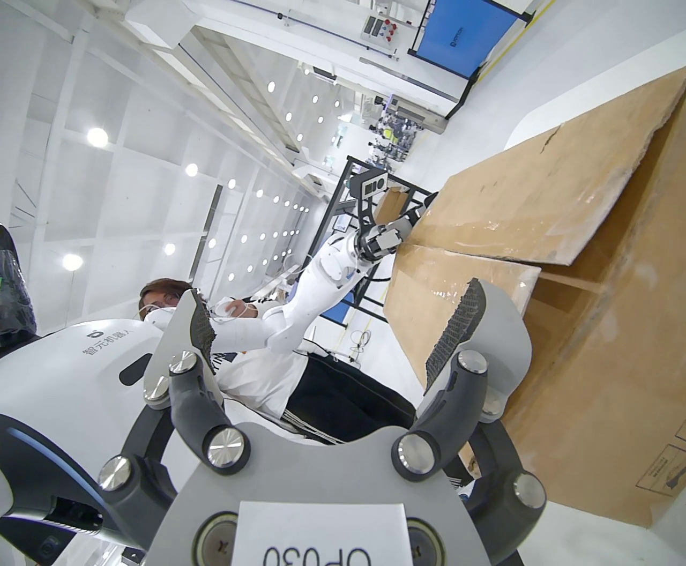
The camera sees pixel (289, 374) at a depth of 83.0 cm.
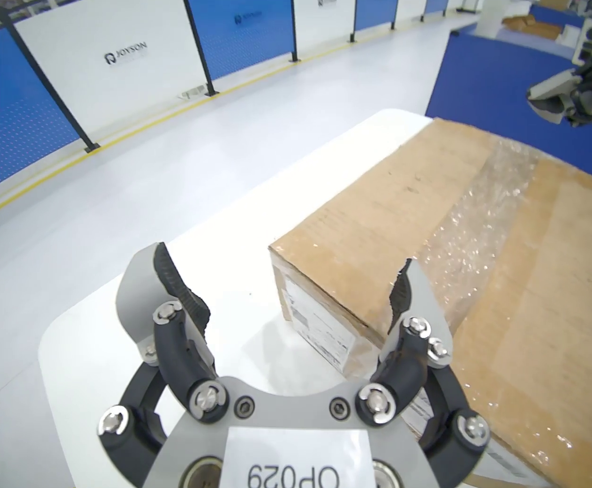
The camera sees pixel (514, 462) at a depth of 9.8 cm.
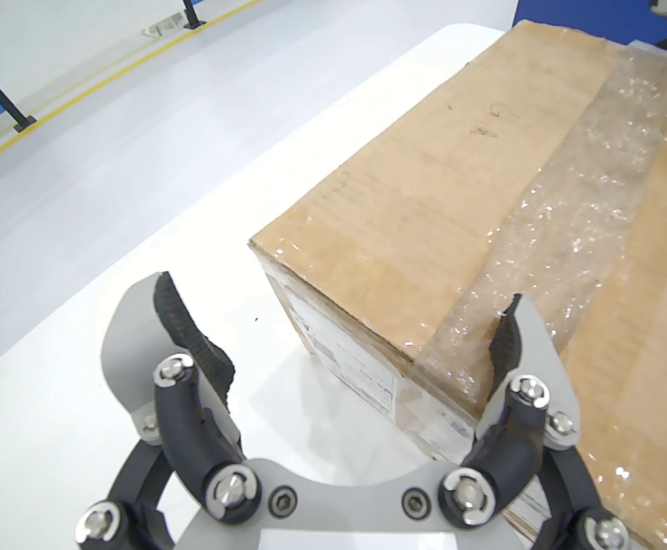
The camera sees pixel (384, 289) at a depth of 12.9 cm.
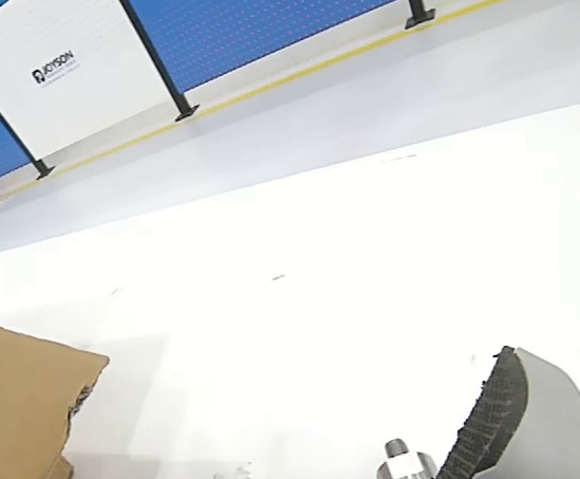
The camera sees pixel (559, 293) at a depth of 26.4 cm.
